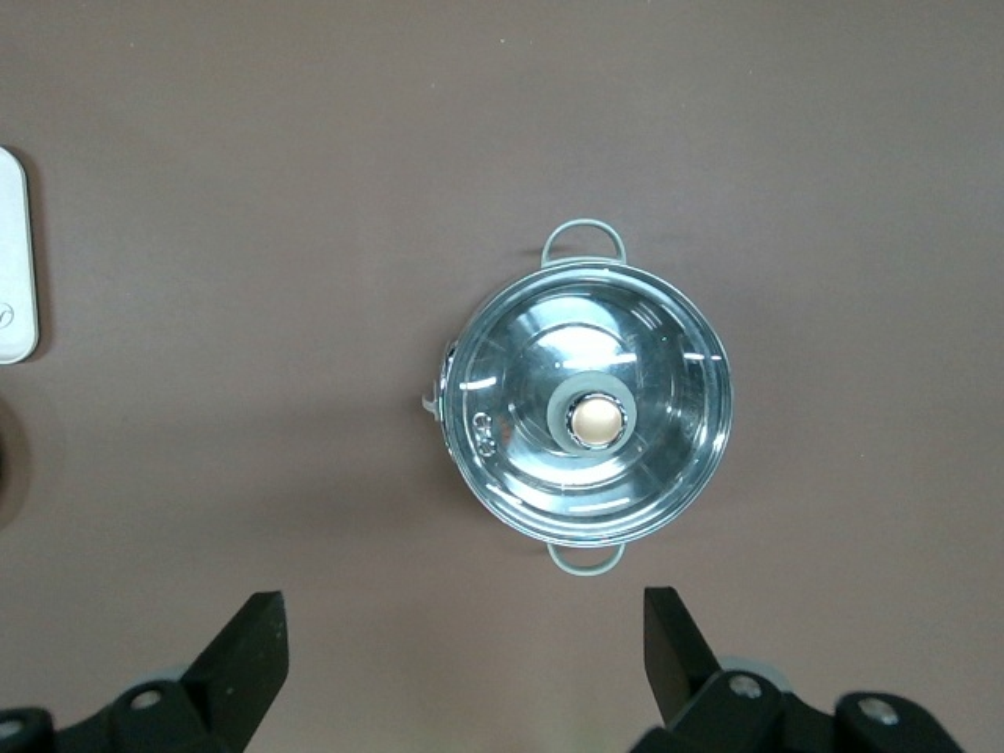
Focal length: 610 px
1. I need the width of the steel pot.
0.242 m
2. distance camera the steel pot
0.459 m
